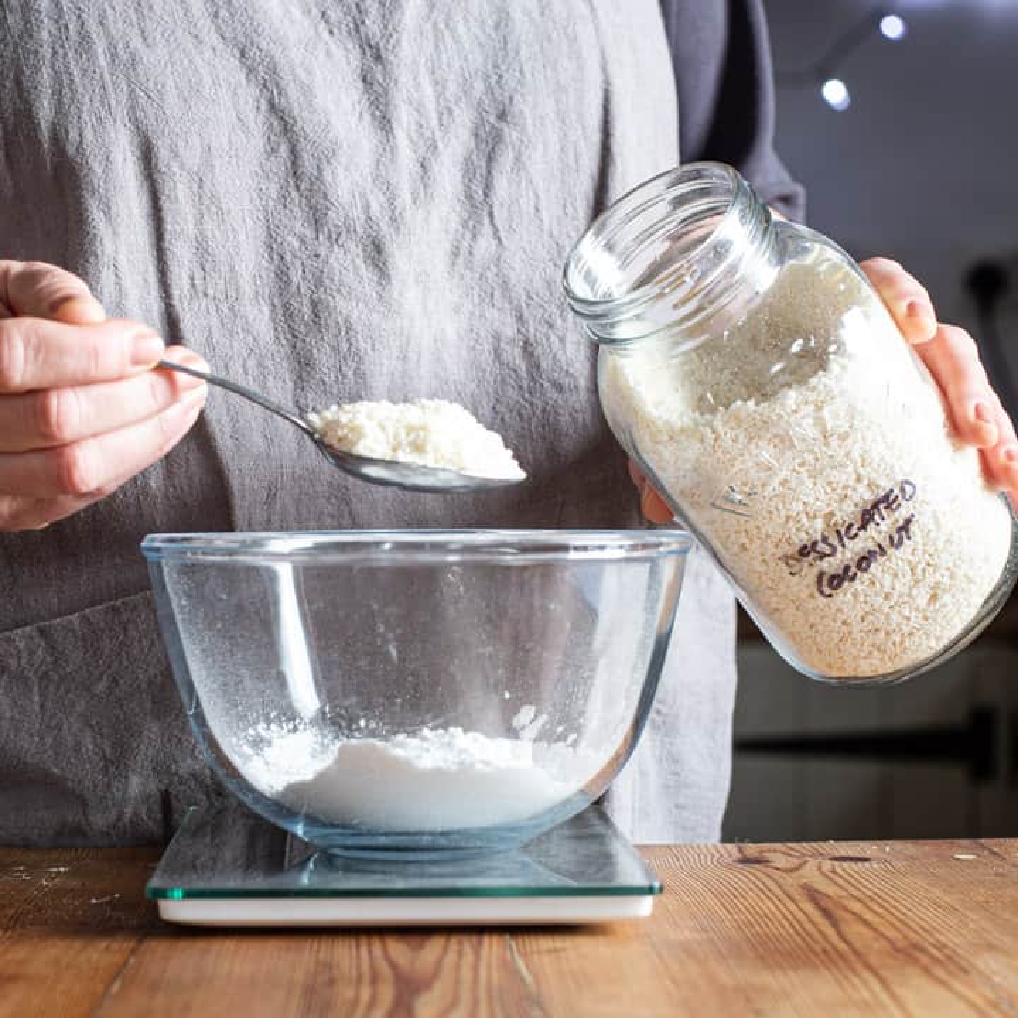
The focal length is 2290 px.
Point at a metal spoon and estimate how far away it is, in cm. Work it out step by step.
Location: (359, 463)
Edge pixels: (159, 364), (518, 482)
Span in pixels = √((518 - 159)² + (482 - 364)²) = 378 px
Physical span ≈ 14.2 cm
Distance = focal length · physical span / span in pixels = 2290 · 14.2 / 378 = 86.0 cm
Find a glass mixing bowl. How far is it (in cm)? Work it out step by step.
Location: (417, 675)
Edge pixels: (176, 675), (659, 670)
Span in pixels = √((659 - 176)² + (675 - 670)²) = 483 px
Physical span ≈ 16.4 cm
Distance = focal length · physical span / span in pixels = 2290 · 16.4 / 483 = 77.8 cm
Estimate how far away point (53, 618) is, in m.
0.959
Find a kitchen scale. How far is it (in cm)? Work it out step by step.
Location: (396, 892)
Edge pixels: (154, 875), (659, 884)
Span in pixels = √((659 - 154)² + (884 - 875)²) = 505 px
Physical span ≈ 16.7 cm
Distance = focal length · physical span / span in pixels = 2290 · 16.7 / 505 = 75.7 cm
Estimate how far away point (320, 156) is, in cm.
98.2
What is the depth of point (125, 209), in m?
0.958
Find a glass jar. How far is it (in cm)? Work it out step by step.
Location: (789, 426)
Edge pixels: (628, 197), (946, 655)
Span in pixels = √((946 - 628)² + (655 - 197)²) = 558 px
Physical span ≈ 20.1 cm
Distance = focal length · physical span / span in pixels = 2290 · 20.1 / 558 = 82.5 cm
